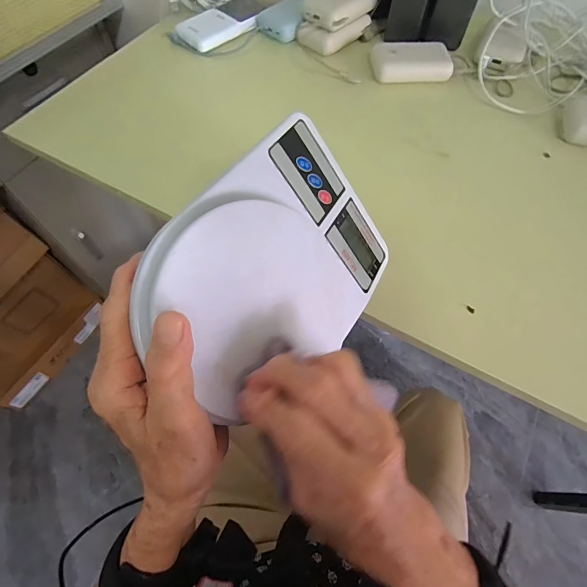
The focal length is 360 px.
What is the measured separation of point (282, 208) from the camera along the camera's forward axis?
0.243 meters

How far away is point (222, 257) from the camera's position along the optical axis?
0.217 meters

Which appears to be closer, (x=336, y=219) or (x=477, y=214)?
(x=336, y=219)

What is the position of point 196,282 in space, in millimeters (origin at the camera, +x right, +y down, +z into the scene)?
(-57, -7, 208)

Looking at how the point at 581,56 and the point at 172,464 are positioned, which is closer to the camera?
the point at 172,464

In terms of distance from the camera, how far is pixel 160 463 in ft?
0.628

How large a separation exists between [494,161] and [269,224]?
14.02 inches

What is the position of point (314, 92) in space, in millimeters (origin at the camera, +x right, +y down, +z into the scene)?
(29, -280, 498)

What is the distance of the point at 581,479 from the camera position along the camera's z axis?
0.871m

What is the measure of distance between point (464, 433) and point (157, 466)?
0.559m

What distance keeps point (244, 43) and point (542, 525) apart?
1.230 meters

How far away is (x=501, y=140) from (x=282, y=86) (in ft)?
0.968

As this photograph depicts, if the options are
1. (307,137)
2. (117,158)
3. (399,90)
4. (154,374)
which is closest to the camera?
(154,374)

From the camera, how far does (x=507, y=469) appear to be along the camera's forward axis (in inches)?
36.98

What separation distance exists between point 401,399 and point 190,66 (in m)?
0.636

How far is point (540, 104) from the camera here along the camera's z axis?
0.471 meters

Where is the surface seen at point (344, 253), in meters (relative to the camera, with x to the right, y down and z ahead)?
(0.043, -0.034, 0.301)

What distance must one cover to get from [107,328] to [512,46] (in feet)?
2.031

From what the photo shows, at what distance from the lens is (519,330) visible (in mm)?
521

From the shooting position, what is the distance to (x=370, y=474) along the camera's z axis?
0.174m

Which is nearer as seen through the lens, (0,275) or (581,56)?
(581,56)

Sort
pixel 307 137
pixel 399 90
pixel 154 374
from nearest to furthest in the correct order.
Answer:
pixel 154 374
pixel 307 137
pixel 399 90

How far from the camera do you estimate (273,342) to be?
22.8cm
